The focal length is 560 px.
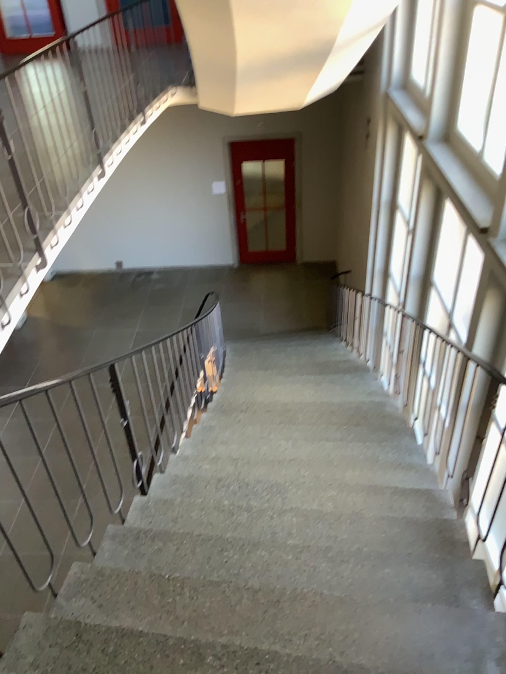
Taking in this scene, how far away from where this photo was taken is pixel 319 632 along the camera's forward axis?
6.19ft

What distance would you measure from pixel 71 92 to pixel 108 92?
2.75 ft

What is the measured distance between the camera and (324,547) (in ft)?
7.87

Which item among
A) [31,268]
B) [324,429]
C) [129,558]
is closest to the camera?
[129,558]

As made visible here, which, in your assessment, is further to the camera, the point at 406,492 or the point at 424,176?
the point at 424,176

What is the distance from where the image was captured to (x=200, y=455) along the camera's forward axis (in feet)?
11.7

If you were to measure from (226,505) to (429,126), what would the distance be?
3211 mm

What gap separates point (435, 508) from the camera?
2785 mm

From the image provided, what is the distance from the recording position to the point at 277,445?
369cm

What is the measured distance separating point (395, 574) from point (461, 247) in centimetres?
258

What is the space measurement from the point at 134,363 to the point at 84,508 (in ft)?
2.58

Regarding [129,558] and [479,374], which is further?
[479,374]

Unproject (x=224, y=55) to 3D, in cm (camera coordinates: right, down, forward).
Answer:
(-21, -205, 416)

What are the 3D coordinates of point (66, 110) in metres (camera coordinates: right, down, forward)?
(-1.19, -1.40, 3.58)

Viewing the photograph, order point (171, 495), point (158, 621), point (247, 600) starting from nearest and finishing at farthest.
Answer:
1. point (158, 621)
2. point (247, 600)
3. point (171, 495)

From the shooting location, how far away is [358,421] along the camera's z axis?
4117 mm

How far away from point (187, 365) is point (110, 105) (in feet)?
7.26

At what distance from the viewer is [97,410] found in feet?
7.72

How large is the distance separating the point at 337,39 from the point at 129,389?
10.4 feet

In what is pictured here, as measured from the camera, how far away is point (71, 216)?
12.6 feet

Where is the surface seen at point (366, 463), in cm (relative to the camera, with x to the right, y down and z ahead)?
(69, 81, 337)

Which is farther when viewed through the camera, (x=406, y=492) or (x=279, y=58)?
(x=279, y=58)

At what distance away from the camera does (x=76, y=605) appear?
1999 mm
